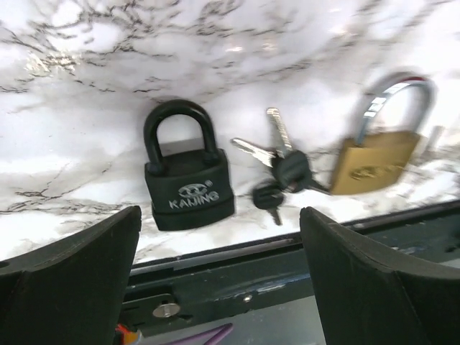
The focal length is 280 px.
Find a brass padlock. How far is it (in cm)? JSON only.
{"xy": [372, 161], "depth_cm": 21.6}
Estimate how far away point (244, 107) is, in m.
0.177
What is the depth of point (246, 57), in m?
0.156
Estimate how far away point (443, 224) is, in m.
0.363
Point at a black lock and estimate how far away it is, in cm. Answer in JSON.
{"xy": [190, 192], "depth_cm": 17.5}
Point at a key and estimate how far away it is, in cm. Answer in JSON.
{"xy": [267, 194], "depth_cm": 22.5}
